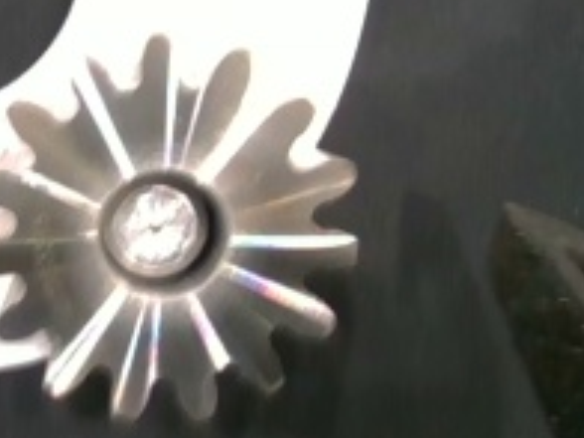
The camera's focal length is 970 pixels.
camera proximity the point at x=490, y=28 vs the point at x=75, y=198: The point at x=75, y=198
nearer of the point at x=284, y=64 and the point at x=281, y=153: The point at x=281, y=153
the point at x=582, y=338/the point at x=359, y=341 closer to camera: The point at x=582, y=338
camera-to-point at x=162, y=213 distance: 11.7 cm
